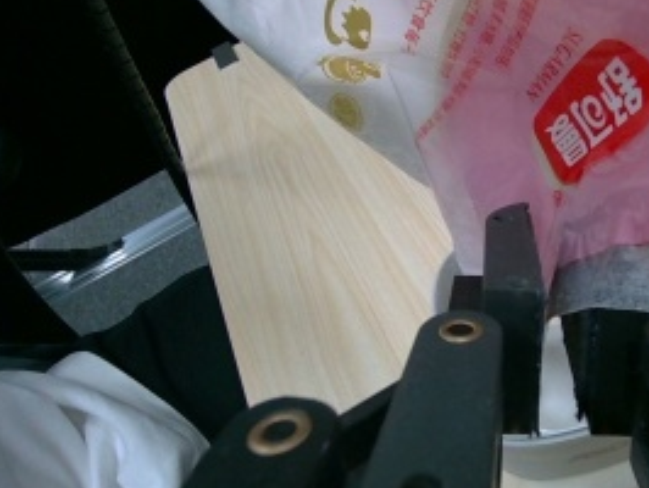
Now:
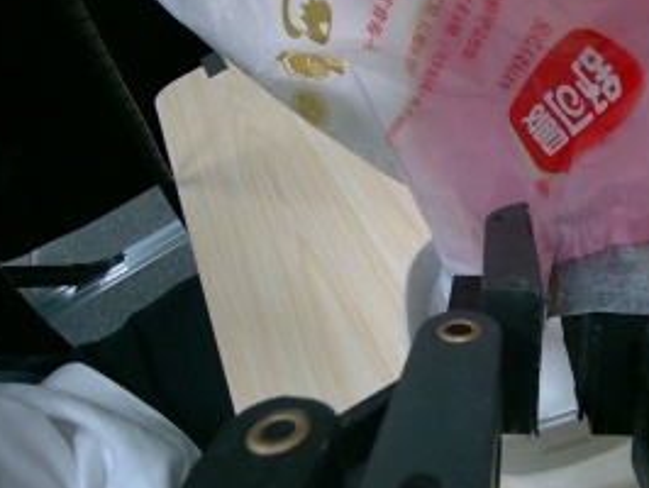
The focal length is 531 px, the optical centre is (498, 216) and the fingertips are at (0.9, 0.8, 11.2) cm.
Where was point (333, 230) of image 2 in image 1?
[346, 228]
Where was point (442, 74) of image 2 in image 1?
[474, 81]
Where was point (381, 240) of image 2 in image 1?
[395, 239]
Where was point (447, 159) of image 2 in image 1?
[471, 165]
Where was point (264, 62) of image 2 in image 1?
[304, 67]
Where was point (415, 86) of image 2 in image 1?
[447, 92]
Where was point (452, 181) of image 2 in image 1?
[474, 186]
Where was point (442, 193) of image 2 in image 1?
[463, 198]
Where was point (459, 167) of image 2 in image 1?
[482, 172]
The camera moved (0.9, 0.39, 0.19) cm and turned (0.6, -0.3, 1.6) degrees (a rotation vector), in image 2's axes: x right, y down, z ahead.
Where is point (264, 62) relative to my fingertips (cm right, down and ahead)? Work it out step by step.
Match in image 1: (304, 67)
Lens distortion: small
With the camera's turn undone = (304, 67) rotated by (-0.6, 0.3, -1.6) degrees = (304, 79)
Shift in x = 304 − 264 = 40 px
Pixels from centre = 304 − 498 = -194 px
Depth = (focal length × move right − pixels from centre × move ahead) / shift = (531 × 0.9 − (-194) × 0.19) / 40 = (477.9 − (-36.86)) / 40 = 514.76 / 40 = 12.9 cm
Right of the camera = (x − centre x) × depth / focal length = (264 − 498) × 12.9 / 531 = -5.7 cm
Down from the camera = (y − centre y) × depth / focal length = (62 − 216) × 12.9 / 531 = -3.7 cm
Offset = (right, down, depth) − fingertips = (-5.7, -3.7, 12.9) − (0.9, 0.8, 11.2) = (-6.6, -4.5, 1.7) cm
Would closing now pinch that exact spot? no
